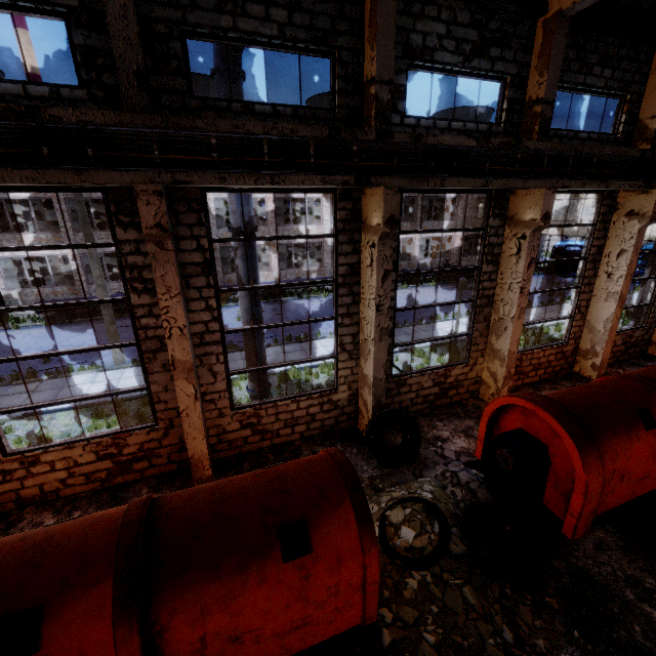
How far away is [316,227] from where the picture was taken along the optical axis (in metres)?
27.1

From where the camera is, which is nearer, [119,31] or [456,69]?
[119,31]

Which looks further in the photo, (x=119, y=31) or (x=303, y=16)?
(x=303, y=16)

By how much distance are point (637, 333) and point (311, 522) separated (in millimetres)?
15605

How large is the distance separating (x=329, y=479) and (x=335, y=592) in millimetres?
1448

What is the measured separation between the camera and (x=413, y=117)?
296 inches

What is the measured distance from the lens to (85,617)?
3625 millimetres

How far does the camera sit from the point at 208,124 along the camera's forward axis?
17.5ft

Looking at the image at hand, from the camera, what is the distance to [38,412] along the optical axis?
36.9 ft

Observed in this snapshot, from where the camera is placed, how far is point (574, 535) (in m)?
6.14

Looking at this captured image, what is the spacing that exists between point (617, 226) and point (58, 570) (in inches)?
608

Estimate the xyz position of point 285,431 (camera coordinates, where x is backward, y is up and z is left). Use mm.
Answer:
(-8875, -2787, 1151)

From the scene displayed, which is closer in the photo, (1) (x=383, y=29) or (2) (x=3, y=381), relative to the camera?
(1) (x=383, y=29)

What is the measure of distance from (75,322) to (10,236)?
6.57 meters

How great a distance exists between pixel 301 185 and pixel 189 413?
518 cm

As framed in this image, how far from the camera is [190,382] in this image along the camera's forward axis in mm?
6750

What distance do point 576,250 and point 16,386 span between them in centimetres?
4082

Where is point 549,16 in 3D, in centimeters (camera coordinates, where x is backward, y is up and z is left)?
(-749, 711, -507)

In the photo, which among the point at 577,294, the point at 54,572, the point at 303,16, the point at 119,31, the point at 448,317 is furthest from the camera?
the point at 448,317

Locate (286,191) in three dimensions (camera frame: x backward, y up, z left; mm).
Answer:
(-7027, 2932, 889)

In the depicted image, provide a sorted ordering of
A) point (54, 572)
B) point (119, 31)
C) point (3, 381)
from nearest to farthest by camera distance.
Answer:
point (54, 572) → point (119, 31) → point (3, 381)

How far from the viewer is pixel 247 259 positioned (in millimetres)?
8102

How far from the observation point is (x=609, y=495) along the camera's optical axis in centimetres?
659
